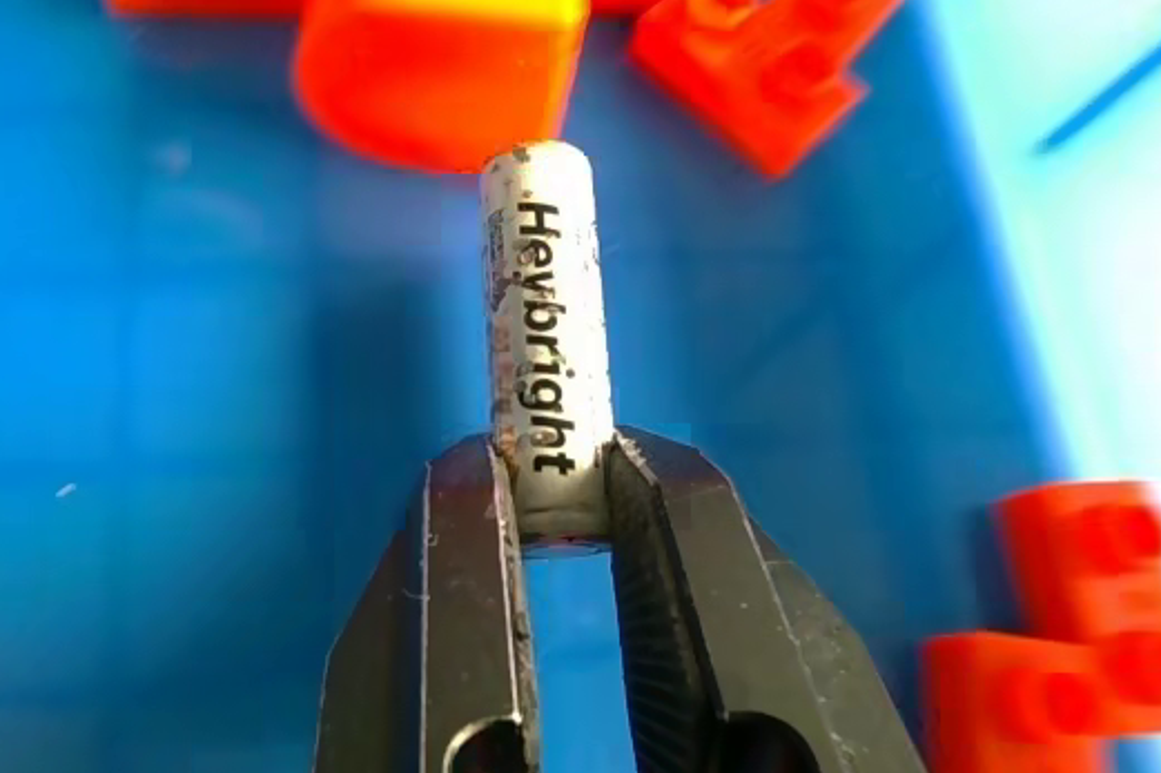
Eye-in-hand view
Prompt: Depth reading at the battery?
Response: approx. 9.2 cm

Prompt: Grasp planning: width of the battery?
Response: approx. 1.3 cm

